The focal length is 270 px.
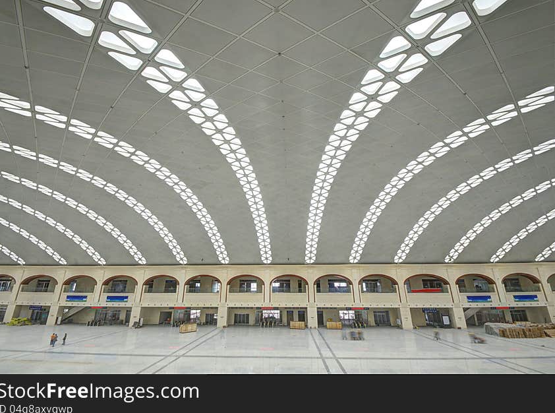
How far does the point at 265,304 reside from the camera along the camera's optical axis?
4865 cm

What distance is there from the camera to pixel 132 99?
55.2ft

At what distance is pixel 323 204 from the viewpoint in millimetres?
32862

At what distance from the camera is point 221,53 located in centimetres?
1318

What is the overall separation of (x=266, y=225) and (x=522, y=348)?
30.6 m

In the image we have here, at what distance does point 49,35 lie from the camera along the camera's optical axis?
1196 cm

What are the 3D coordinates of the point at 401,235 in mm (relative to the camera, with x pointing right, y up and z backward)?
(18465, -4360, -40574)

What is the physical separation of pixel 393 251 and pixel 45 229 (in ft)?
185

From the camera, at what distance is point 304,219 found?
3599 centimetres

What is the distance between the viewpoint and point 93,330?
4421 centimetres

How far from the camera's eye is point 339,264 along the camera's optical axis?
1935 inches

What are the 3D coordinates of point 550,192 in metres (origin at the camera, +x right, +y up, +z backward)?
(31.90, 1.66, -31.56)

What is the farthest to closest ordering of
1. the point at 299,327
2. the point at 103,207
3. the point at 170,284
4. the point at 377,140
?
the point at 170,284 > the point at 299,327 > the point at 103,207 > the point at 377,140

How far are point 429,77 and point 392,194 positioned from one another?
58.9 ft

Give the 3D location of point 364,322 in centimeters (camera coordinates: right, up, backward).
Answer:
(1610, -2141, -5057)

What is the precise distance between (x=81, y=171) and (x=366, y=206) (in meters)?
30.9

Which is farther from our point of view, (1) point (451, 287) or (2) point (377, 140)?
(1) point (451, 287)

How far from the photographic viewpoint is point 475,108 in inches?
682

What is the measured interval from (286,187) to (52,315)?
2107 inches

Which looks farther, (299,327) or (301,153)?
(299,327)

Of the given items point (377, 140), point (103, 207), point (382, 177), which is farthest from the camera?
point (103, 207)

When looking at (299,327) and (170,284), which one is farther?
(170,284)

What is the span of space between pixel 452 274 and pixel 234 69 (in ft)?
168
